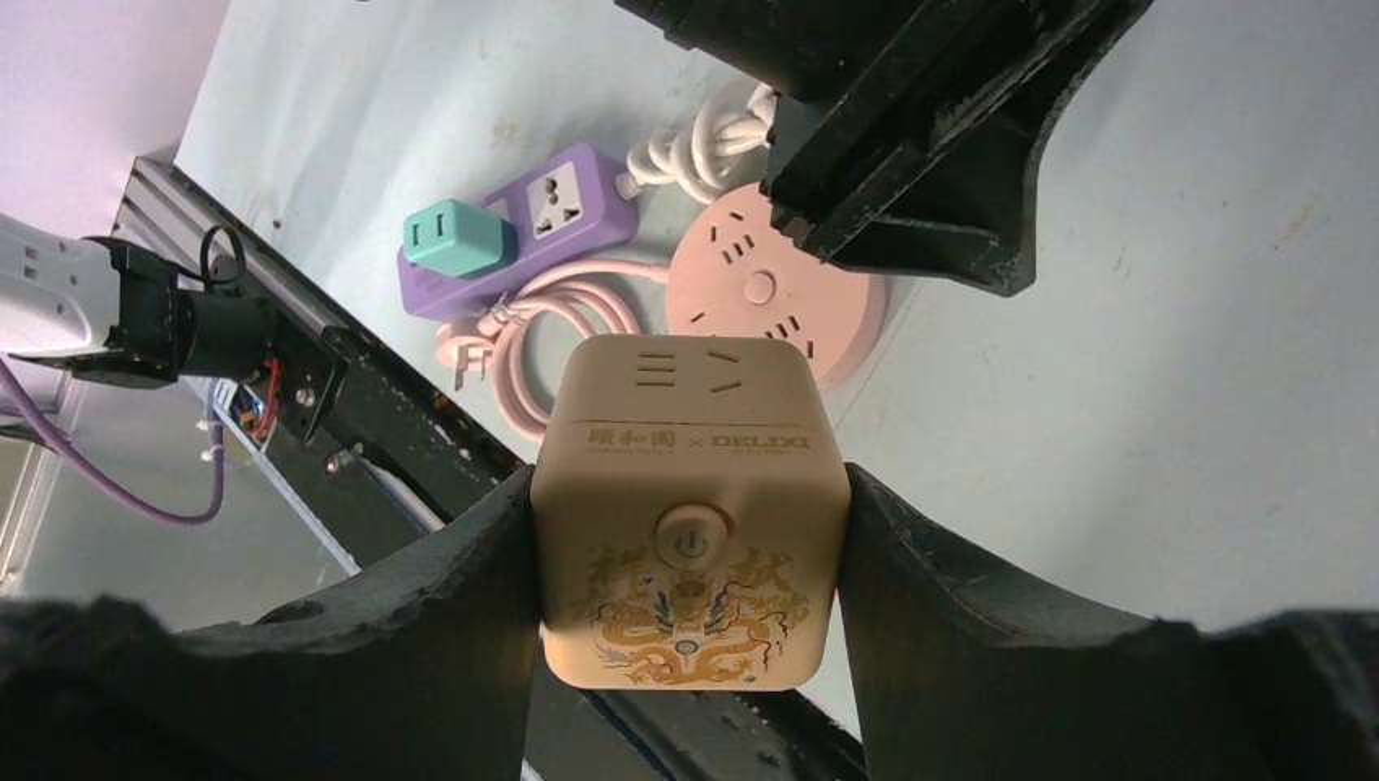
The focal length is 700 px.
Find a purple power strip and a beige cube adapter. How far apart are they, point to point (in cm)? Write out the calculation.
Purple power strip: at (571, 218), depth: about 37.5 cm
Beige cube adapter: at (691, 495), depth: about 11.7 cm
Gap across the image: about 12.8 cm
Depth gap = 37.5 - 11.7 = 25.8 cm
Straight-line distance = sqrt(gap across the image^2 + depth gap^2) = sqrt(12.8^2 + 25.8^2) = 28.8 cm
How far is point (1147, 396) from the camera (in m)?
0.27
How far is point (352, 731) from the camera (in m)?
0.06
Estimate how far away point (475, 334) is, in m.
0.40
